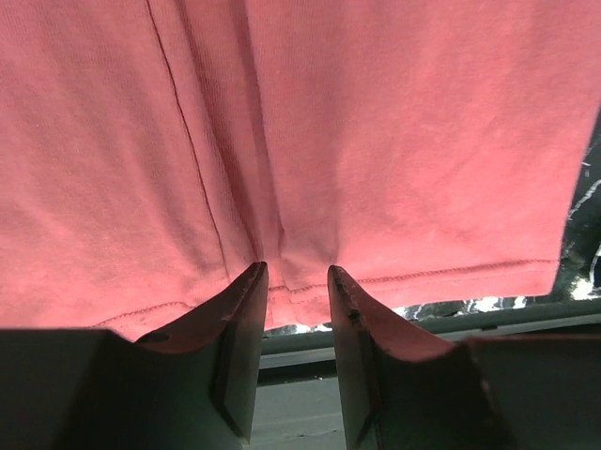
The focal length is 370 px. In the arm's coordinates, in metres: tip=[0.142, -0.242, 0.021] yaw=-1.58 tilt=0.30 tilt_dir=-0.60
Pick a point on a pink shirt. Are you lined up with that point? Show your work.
Pink shirt: pixel (376, 141)
Spot straight below the gripper: (295, 268)
Offset right in the image ≈ 0.029 m
Offset up in the image ≈ 0.054 m
Image right, in the arm's axes = (cos(yaw), sin(yaw)) = (cos(-1.58), sin(-1.58)) = (-0.009, -1.000)
Image up, in the arm's axes = (-sin(yaw), cos(yaw)) = (1.000, -0.009)
Move = offset right · image right + offset up · image up = 0.029 · (-0.009, -1.000) + 0.054 · (1.000, -0.009) = (0.054, -0.029) m
Goal = tip + move = (0.142, -0.242) + (0.054, -0.029) = (0.196, -0.271) m
Length of the move = √(0.054² + (-0.029)²) = 0.061 m
Lined up (within 0.02 m)? 0.061 ≥ 0.02, so no
